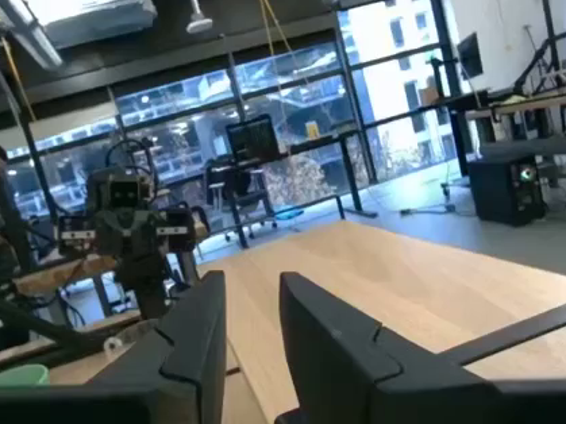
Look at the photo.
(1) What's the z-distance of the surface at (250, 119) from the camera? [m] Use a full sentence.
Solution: The camera sees the surface at (250, 119) at a depth of 4.416 metres.
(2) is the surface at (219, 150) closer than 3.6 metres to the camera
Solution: No
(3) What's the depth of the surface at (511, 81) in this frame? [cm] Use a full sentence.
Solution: The distance from the camera to the surface at (511, 81) is 400.8 centimetres.
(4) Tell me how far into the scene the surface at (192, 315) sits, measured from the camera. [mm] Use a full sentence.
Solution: The camera is separated from the surface at (192, 315) by 78 millimetres.
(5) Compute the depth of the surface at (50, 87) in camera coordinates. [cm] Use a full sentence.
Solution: In camera coordinates, the surface at (50, 87) has a depth of 408.2 centimetres.
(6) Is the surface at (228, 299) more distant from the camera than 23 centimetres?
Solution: Yes
